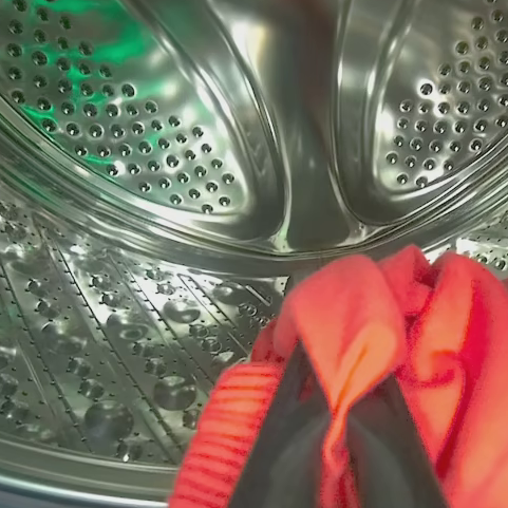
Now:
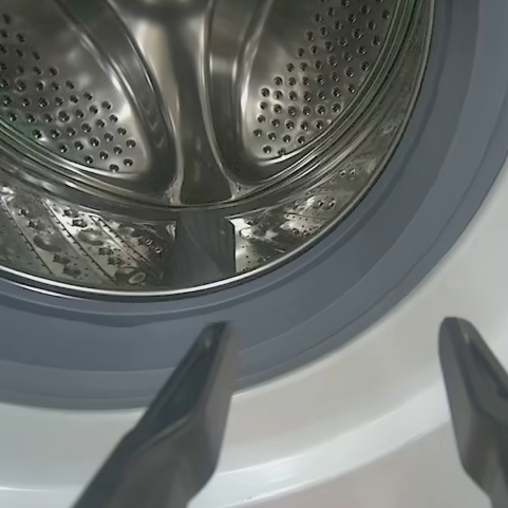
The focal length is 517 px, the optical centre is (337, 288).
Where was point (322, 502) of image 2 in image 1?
out of view
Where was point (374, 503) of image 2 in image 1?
out of view
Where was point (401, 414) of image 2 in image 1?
out of view
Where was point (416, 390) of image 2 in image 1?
out of view
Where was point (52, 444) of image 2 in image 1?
out of view
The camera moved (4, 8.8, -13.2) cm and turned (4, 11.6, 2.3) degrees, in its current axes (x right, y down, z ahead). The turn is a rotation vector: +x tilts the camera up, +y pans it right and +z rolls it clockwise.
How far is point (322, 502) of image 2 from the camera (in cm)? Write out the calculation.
Match in image 1: out of view, so can't triangulate
Depth ≈ 31.3 cm
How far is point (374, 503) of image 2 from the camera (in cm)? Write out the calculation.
Match in image 1: out of view, so can't triangulate
Depth ≈ 31.9 cm
